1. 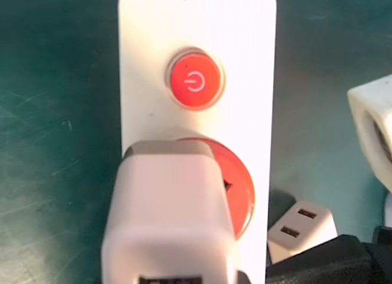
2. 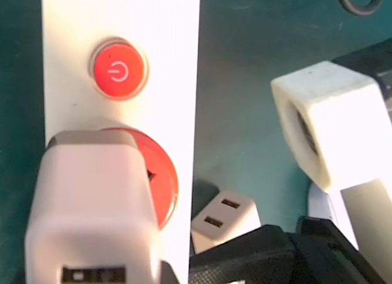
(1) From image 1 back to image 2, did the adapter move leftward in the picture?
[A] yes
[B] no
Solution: A
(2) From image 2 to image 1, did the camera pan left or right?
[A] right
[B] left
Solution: B
